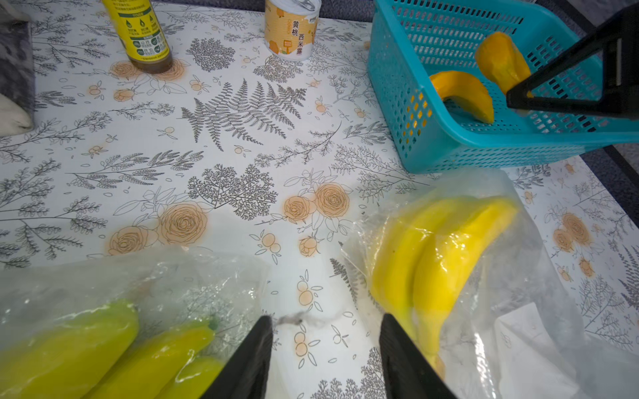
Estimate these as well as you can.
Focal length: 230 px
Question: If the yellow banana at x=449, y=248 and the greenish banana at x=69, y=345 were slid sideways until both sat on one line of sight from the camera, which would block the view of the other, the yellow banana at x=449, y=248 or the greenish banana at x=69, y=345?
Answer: the greenish banana

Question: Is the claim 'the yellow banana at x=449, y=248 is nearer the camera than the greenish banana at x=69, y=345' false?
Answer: yes

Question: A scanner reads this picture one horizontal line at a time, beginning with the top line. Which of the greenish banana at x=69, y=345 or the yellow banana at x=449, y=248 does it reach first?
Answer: the yellow banana

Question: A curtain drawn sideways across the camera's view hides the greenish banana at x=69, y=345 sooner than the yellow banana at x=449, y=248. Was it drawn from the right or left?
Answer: left

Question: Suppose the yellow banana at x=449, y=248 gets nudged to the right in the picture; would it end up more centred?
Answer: no

